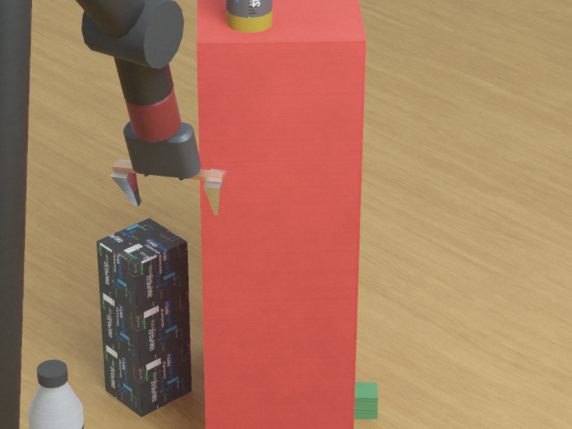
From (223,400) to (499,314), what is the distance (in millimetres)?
447

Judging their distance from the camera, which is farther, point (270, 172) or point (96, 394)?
point (96, 394)

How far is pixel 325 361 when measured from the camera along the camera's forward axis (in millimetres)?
1777

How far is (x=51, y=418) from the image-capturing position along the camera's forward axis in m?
1.722

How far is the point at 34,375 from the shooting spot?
1.992 metres

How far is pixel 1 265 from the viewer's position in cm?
138.4

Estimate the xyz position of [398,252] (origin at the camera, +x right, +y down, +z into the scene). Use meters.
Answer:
(0.143, 0.049, 2.217)

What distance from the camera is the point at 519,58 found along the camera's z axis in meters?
2.696

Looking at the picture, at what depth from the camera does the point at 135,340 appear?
1.874m

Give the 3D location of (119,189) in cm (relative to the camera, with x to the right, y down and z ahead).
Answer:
(-22.4, -3.4, 235.0)

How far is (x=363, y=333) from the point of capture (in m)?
2.065

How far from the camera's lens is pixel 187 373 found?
194.9 cm

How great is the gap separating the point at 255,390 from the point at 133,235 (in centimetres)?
22.1

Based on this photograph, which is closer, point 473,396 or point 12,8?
point 12,8

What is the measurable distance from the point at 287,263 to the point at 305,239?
33 millimetres

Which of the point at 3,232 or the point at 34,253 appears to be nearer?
the point at 3,232

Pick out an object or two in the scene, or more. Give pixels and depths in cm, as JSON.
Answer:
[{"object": "box", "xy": [145, 315], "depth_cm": 186.4}, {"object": "bottle", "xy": [54, 400], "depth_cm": 172.0}]

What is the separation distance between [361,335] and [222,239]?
413 millimetres
